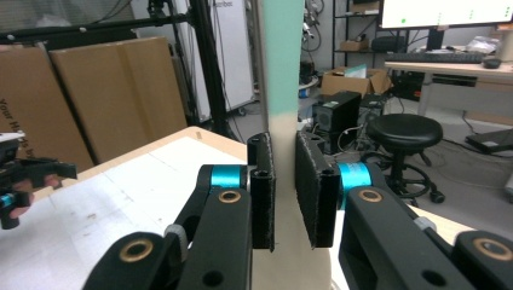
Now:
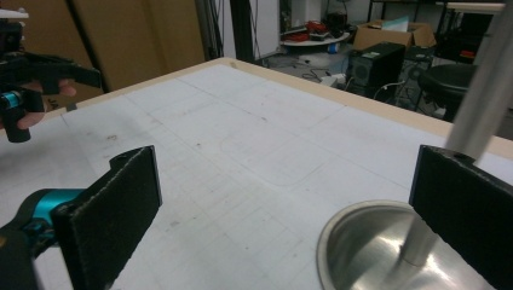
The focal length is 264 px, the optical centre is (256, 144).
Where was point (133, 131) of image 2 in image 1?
[109, 209]
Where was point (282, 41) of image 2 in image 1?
[256, 90]
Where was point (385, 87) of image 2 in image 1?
[346, 132]
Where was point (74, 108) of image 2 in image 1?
[60, 186]
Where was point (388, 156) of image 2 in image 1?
hidden
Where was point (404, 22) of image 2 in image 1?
[363, 69]
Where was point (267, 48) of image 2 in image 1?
[241, 99]
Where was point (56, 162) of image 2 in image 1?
[44, 243]
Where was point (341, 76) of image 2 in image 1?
[309, 121]
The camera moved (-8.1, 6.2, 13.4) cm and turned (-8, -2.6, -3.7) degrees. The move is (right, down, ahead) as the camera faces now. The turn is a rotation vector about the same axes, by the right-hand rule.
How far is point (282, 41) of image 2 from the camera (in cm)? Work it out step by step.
Same point in image 1: (256, 90)
Lens distortion: small
With the camera's turn undone = (256, 90) rotated by (8, 2.6, 3.7) degrees = (273, 51)
Shift in y = 51 - 41 = 10 px
Pixels from centre = 51 - 144 = -93 px
Depth = (focal length * move down - pixels from centre * move ahead) / shift = (264 * 6.2 - (-93) * 13.4) / 10 = (1636.8 - (-1246.2)) / 10 = 2883 / 10 = 288.3 cm
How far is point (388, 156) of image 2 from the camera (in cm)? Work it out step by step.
Same point in image 1: hidden, so can't triangulate
Depth by eye ≈ 33.6 cm
